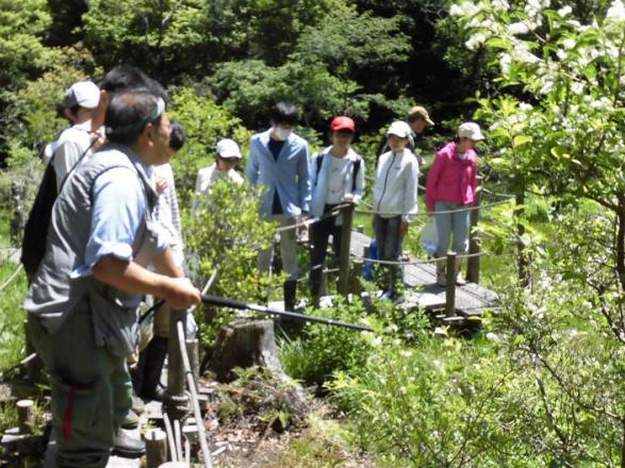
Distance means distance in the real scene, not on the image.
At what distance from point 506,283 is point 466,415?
544 mm

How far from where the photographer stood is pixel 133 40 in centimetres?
2455

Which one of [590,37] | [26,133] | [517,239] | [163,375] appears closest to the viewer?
[590,37]

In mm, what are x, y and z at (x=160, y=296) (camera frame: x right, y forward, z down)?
(-515, 3118, 211)

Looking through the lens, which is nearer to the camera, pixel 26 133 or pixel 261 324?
pixel 261 324

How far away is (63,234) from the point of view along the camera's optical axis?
3.22 meters

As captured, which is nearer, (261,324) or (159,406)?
(159,406)

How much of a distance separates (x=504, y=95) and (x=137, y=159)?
1288 millimetres

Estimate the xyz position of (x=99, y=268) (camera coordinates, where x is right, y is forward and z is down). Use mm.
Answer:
(-687, 2969, 112)

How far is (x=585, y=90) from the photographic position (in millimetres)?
2803

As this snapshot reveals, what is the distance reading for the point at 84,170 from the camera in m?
3.18

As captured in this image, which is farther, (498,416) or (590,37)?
(498,416)

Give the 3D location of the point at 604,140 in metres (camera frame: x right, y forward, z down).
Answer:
(0.84, 2.71, -0.27)

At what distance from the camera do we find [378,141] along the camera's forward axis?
62.9 ft

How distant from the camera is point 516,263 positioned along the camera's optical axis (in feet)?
11.3

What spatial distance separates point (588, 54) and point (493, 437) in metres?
1.52

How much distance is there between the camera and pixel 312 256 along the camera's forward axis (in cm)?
787

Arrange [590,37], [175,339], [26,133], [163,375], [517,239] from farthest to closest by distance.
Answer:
[26,133], [163,375], [175,339], [517,239], [590,37]

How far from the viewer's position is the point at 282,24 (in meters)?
22.9

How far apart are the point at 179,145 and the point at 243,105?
57.4ft

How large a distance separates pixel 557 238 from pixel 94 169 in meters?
1.60

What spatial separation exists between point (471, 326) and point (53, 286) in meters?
5.30

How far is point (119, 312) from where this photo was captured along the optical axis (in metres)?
3.22
